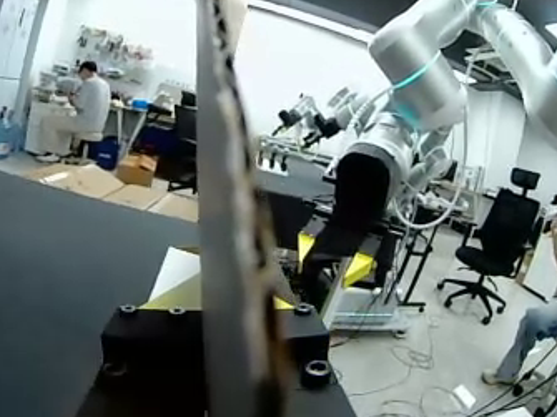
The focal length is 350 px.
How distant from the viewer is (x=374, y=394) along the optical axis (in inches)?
56.28

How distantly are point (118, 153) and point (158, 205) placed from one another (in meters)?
2.930

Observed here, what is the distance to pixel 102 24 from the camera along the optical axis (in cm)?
404.1

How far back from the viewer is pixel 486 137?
18.746 feet

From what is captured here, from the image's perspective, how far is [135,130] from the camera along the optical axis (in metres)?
4.100

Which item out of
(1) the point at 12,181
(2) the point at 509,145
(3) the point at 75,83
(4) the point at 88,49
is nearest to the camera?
(1) the point at 12,181

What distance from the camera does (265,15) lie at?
4.591 metres

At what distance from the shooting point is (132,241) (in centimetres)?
52.4

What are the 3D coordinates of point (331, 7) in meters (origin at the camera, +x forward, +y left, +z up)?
(4.141, -0.815, 2.643)

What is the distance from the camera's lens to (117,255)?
1.534 feet

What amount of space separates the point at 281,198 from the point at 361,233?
0.833 metres

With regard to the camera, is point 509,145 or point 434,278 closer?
point 434,278

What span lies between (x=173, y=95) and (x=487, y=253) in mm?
4153

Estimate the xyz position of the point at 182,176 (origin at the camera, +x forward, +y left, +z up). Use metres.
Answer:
(3.994, 1.125, 0.362)

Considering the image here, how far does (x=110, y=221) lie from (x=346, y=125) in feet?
3.590

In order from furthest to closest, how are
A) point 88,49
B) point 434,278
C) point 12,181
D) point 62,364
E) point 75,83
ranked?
point 88,49, point 75,83, point 434,278, point 12,181, point 62,364

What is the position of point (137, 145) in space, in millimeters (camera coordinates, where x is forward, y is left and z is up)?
(4079, 1757, 768)

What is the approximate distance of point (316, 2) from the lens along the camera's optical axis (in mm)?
4081

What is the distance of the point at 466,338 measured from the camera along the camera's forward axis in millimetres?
2066

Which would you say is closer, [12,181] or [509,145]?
[12,181]

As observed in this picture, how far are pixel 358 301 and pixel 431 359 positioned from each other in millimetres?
647

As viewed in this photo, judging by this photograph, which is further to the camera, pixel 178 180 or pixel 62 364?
pixel 178 180

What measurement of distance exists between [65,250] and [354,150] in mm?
405
